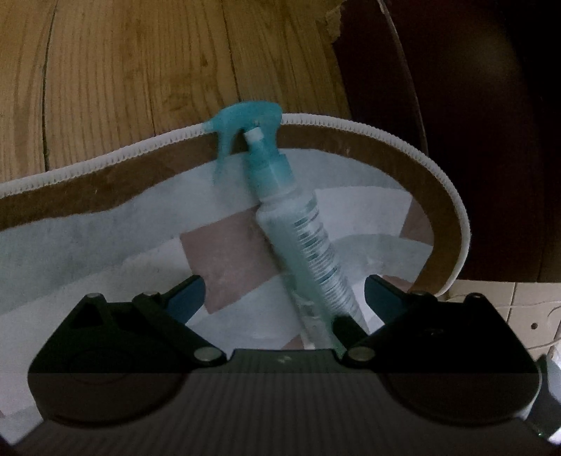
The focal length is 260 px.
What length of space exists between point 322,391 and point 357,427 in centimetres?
1.3

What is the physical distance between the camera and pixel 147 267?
0.447 ft

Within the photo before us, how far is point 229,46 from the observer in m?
0.17

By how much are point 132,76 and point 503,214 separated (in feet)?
1.02

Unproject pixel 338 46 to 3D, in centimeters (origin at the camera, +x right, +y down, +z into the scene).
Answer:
(6.4, -20.3, 23.7)

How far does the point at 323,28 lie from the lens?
23.2 centimetres

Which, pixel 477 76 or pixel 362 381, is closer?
pixel 362 381

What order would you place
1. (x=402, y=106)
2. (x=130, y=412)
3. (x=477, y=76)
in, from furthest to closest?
(x=402, y=106) > (x=477, y=76) > (x=130, y=412)

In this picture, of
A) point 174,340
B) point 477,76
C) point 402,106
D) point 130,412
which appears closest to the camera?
point 130,412

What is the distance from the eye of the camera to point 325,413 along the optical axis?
0.04m

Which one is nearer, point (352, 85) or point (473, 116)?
point (473, 116)

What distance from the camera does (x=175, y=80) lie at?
14.4 cm

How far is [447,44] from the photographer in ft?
0.52

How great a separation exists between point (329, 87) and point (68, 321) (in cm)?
27.8

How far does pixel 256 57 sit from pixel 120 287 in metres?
0.20

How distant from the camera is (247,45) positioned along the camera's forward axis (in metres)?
0.17

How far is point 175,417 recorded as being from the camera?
0.04 meters

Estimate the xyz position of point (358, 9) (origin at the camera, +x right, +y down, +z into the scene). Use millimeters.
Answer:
(85, -238, 202)

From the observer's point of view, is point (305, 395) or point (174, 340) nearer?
point (305, 395)

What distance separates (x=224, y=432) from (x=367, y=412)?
0.097 ft

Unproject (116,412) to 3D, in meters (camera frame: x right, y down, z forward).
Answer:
(-0.036, 0.040, 0.037)

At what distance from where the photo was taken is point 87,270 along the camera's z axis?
0.380 feet

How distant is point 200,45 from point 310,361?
20.2 centimetres
